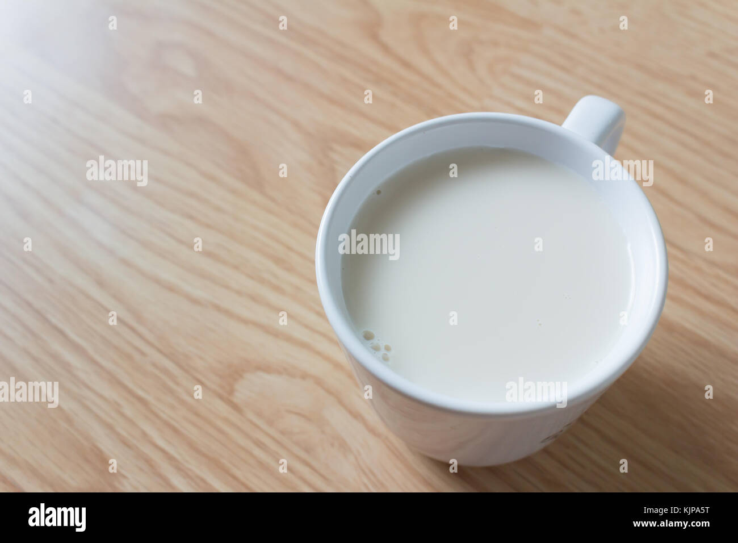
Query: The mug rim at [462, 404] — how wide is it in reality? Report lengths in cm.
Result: Around 8.0 centimeters
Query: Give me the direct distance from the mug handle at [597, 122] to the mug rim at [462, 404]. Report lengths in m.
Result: Around 0.090 meters
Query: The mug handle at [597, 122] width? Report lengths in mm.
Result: Around 14 millimeters
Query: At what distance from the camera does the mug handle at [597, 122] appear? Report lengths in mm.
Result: Around 291 millimeters
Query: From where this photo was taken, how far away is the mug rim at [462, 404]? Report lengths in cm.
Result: Around 24.8 centimeters
